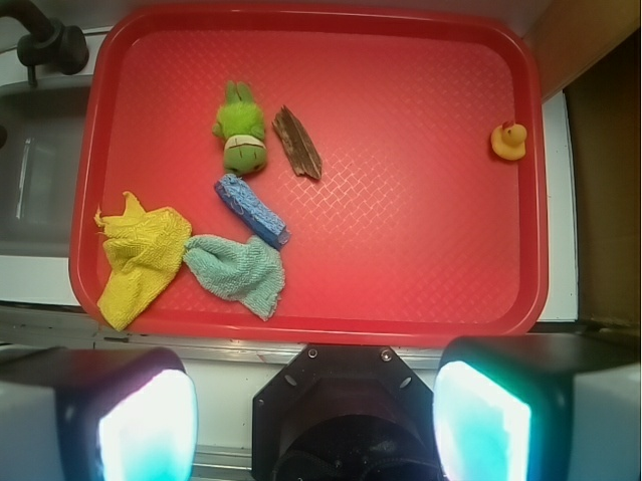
I want to know how far the tray @ 421,261 is from the camera.
A) 0.172m
B) 0.287m
-> B
Estimate, in the real 3D scene, the distance from the green plush toy @ 238,127 to the tray @ 421,261.
A) 0.188m
B) 0.277m
C) 0.087m
D) 0.128m
-> A
How far off is the green plush toy @ 238,127 from whoever took this picture?
A) 0.639m
B) 0.261m
C) 0.409m
-> B
Give me the direct distance from the spot at pixel 42,212 to the spot at pixel 375,226.
A) 0.314m
B) 0.685m
-> A
In this picture, how far from the camera is the spot at pixel 409,15?
A) 0.084m
B) 0.543m
C) 0.157m
D) 0.292m
-> D
Is the spot at pixel 42,212 less than 0.13m away from where the picture was taken?
A) No
B) Yes
-> A
